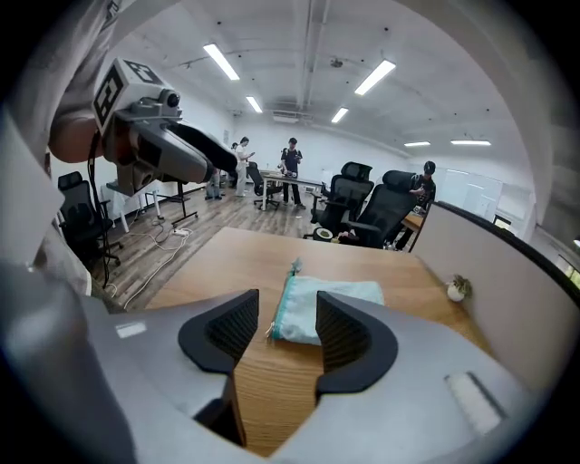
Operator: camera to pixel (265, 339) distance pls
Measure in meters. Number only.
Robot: 0.178
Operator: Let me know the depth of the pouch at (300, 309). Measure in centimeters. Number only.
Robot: 21.4
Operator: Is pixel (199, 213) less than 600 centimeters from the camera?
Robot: Yes.
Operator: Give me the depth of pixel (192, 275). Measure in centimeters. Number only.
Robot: 26.1
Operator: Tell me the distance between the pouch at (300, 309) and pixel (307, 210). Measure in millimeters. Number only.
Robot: 3434
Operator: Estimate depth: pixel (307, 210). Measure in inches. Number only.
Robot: 140.5
